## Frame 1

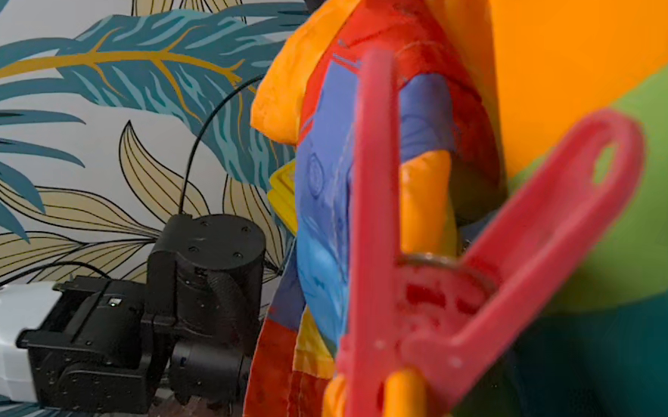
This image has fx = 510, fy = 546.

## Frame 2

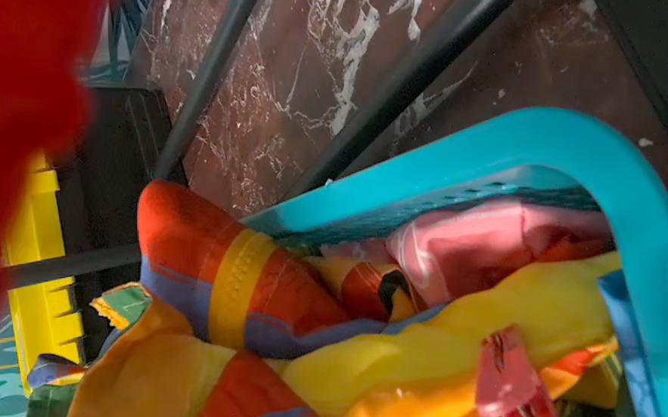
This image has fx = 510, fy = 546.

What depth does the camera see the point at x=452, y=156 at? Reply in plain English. In camera coordinates, the point at x=452, y=156 has a depth of 14.7 cm.
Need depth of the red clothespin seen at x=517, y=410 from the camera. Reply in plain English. The distance from the camera to the red clothespin seen at x=517, y=410 is 12.2 cm.
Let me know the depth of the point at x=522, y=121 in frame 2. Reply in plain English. The point at x=522, y=121 in frame 2 appears at a camera distance of 12.8 cm.
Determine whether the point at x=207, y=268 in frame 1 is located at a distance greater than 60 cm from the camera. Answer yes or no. No.
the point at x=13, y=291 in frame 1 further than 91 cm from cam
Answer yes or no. No.
